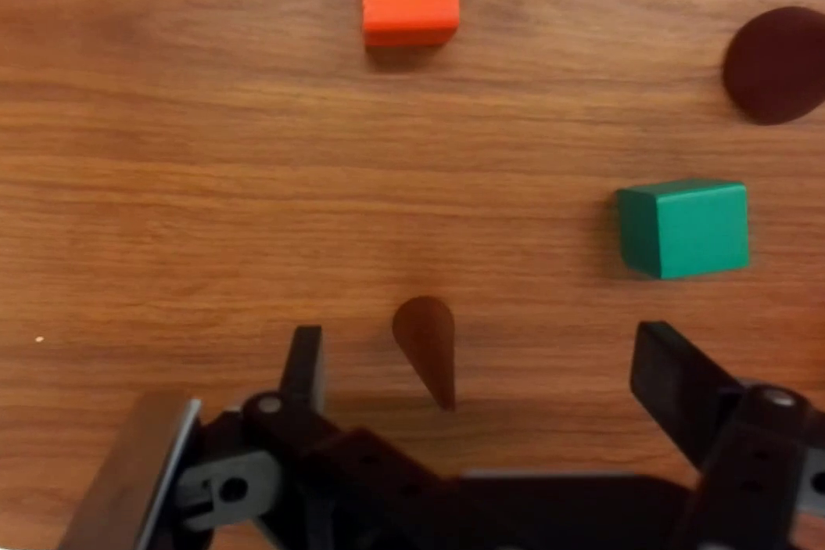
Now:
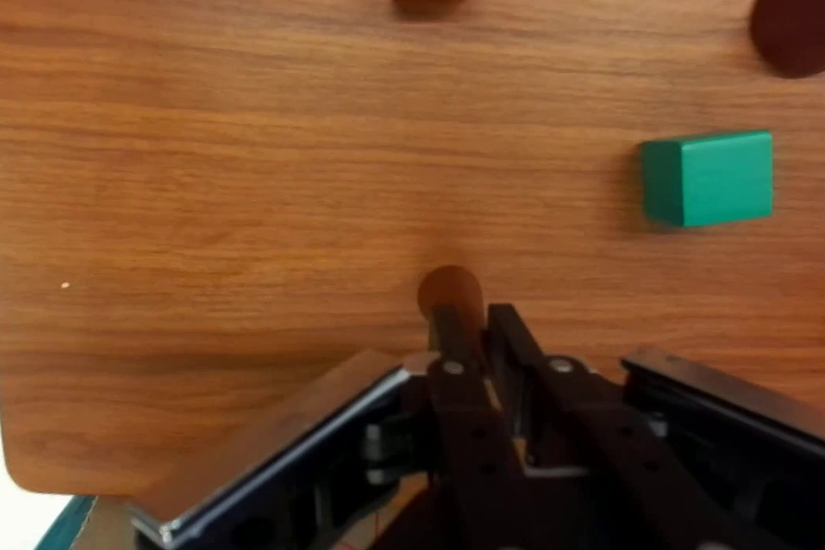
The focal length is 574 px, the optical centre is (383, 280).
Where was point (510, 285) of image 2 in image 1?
[489, 332]
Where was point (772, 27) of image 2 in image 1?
[744, 77]
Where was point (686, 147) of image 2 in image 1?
[661, 200]
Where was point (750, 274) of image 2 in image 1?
[730, 318]
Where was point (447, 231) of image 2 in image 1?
[426, 280]
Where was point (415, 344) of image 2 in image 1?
[393, 393]
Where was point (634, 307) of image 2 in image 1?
[616, 352]
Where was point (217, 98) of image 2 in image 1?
[192, 151]
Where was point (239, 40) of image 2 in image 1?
[213, 93]
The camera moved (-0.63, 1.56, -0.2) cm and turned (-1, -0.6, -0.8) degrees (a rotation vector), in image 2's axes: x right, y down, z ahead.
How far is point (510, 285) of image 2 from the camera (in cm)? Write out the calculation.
In image 1: (489, 332)
Lens distortion: small
Corrected for the turn = (489, 332) rotated by (1, 0.6, 0.8) degrees = (494, 324)
Disparity in y = 324 - 285 = 39 px
Pixels from centre = 324 - 280 = 44 px
Depth = (focal length * move down - pixels from centre * move ahead) / disparity = (574 * 1.56 - 44 * (-0.2)) / 39 = (895.44 - (-8.8)) / 39 = 904.24 / 39 = 23.2 cm
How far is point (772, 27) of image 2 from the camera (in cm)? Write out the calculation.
In image 1: (744, 77)
Lens distortion: small
Corrected for the turn = (744, 77) rotated by (1, 0.6, 0.8) degrees = (758, 69)
Disparity in y = 69 - 27 = 42 px
Pixels from centre = 69 - 280 = -211 px
Depth = (focal length * move down - pixels from centre * move ahead) / disparity = (574 * 1.56 - (-211) * (-0.2)) / 42 = (895.44 - 42.2) / 42 = 853.24 / 42 = 20.3 cm
